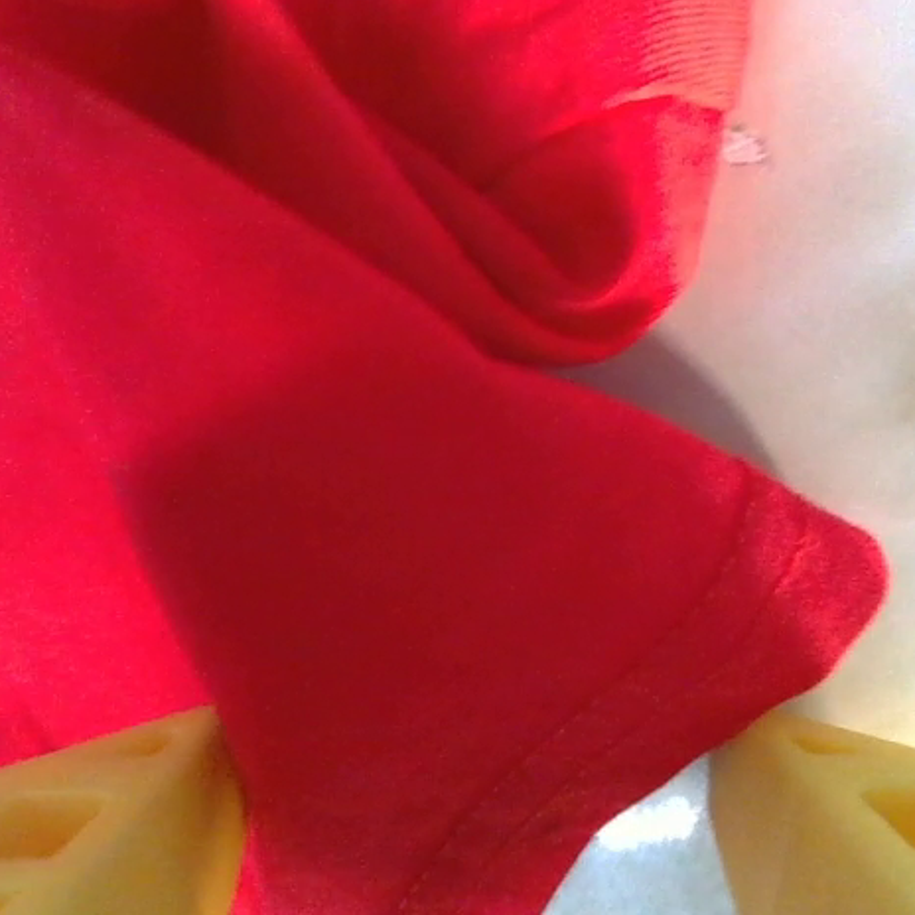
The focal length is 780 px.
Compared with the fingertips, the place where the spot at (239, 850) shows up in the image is lower.
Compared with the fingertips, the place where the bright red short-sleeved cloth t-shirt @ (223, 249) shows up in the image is higher.
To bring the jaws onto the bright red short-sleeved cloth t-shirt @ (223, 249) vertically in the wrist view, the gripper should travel 5 cm up.
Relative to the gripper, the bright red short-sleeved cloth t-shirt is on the left.
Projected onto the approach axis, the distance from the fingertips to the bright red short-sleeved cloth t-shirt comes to 3 cm.
